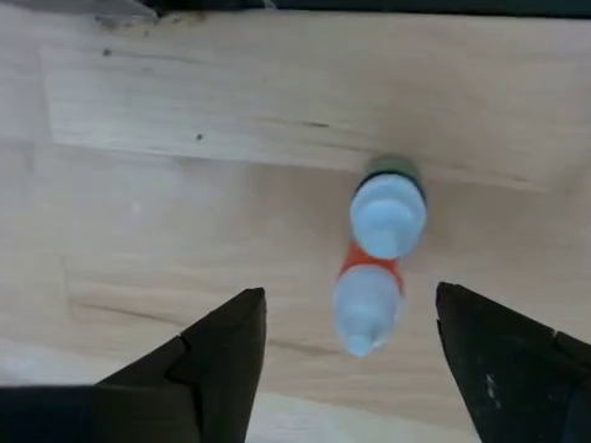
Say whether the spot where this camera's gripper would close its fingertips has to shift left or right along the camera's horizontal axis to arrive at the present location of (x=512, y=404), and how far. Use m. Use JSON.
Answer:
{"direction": "right", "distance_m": 0.025}

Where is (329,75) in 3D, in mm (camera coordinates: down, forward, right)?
(-43, 118, 10)

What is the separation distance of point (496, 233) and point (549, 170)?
0.023 metres

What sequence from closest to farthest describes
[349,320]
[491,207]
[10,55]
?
1. [349,320]
2. [491,207]
3. [10,55]

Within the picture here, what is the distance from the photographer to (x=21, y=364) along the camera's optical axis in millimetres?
192

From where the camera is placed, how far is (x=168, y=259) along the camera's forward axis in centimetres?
15.3

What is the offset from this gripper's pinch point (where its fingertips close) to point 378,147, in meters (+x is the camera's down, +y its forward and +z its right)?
(-0.043, 0.012, 0.011)

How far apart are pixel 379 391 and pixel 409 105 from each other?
0.344 feet

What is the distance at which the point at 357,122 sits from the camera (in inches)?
4.72

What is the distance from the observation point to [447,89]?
0.365ft

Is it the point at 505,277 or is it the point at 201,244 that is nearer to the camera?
the point at 505,277

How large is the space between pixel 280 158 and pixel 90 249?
8.7cm

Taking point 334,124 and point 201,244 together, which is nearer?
point 334,124

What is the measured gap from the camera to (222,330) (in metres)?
0.077

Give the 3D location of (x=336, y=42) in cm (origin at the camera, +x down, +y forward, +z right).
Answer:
(-5.1, 11.4, 1.2)

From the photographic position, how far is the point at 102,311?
0.555 feet

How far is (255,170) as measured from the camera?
133mm

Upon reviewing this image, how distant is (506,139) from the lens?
112 millimetres

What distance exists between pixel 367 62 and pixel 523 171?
5.5 cm

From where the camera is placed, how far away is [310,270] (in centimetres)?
14.0

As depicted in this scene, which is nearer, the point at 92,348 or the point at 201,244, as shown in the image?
the point at 201,244

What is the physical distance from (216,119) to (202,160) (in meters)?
0.015

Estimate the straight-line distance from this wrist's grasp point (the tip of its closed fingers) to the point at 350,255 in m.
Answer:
0.017

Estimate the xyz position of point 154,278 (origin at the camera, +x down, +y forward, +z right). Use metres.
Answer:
(0.022, 0.157, -0.055)

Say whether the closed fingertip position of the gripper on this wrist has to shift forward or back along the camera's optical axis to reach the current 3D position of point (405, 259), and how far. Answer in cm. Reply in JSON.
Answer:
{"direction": "forward", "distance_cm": 2.2}

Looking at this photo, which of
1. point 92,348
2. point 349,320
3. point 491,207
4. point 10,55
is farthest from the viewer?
point 92,348

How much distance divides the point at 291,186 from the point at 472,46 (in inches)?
2.61
